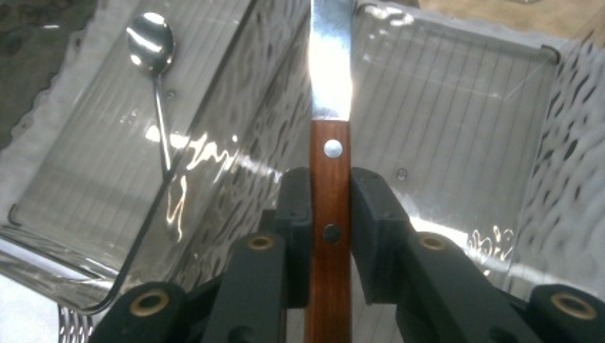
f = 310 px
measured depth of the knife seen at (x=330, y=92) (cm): 8.6
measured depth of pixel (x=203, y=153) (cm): 15.6
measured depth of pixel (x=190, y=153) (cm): 14.4
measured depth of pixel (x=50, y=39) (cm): 21.6
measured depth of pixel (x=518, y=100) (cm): 20.9
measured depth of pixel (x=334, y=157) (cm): 8.4
